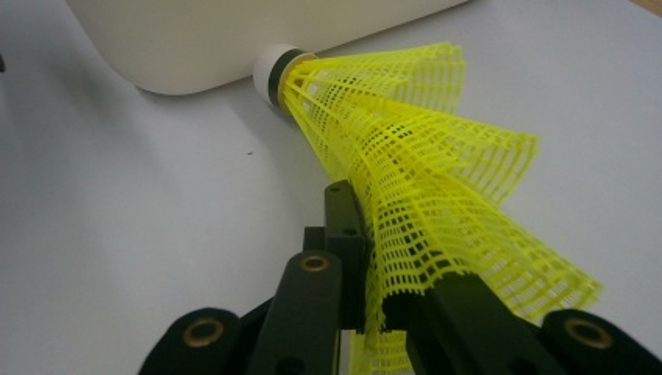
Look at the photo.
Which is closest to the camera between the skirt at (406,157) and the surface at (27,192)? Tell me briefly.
The skirt at (406,157) is closest.
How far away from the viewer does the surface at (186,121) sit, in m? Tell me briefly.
0.153 m or so.
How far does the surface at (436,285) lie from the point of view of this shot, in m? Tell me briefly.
That's 0.065 m.
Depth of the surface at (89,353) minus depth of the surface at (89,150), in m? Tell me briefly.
Estimated -0.038 m.
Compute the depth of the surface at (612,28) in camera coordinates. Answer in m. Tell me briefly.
0.226 m, roughly.
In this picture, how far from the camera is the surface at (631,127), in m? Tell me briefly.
0.176 m from the camera.
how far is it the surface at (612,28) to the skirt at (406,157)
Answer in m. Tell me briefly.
0.236 m or so.
